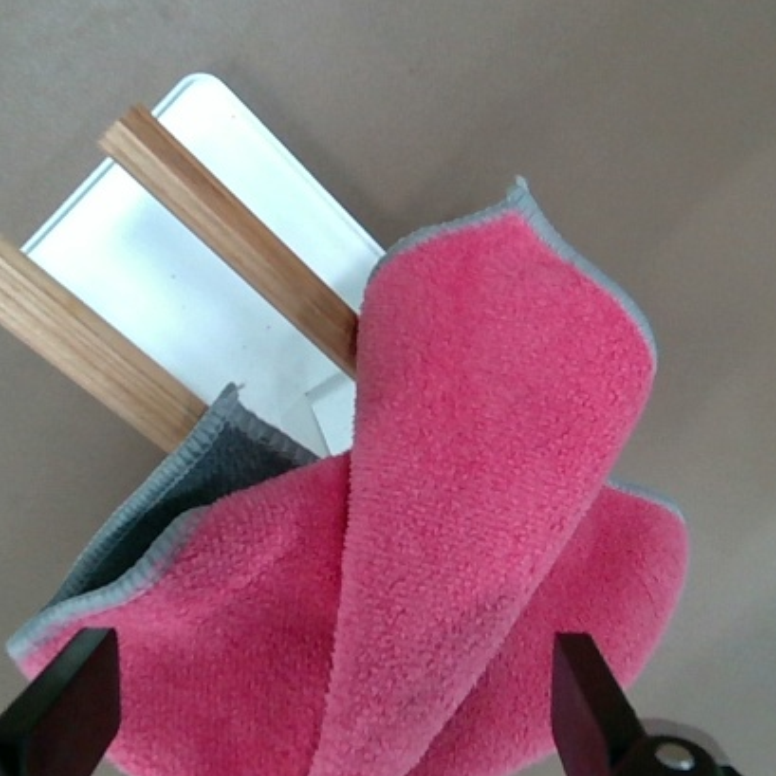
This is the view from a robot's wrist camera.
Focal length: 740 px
Q1. gripper axis vs the cloth seen at x=437, y=551: inside 10 mm? Yes or no?
A1. No.

Q2. The tray seen at x=179, y=283: offset from the fingertips, in the hand frame? Answer in a sentence.
A2. The end effector reaches the tray seen at x=179, y=283 with its fingertips after moving 71 mm left, 84 mm up and 132 mm forward.

Q3. From the fingertips, how far forward (along the gripper axis) is the cloth seen at x=437, y=551? Answer in a sentence.
A3. In the pointing direction, the distance still to close between the jaws and the cloth seen at x=437, y=551 is 8 mm.

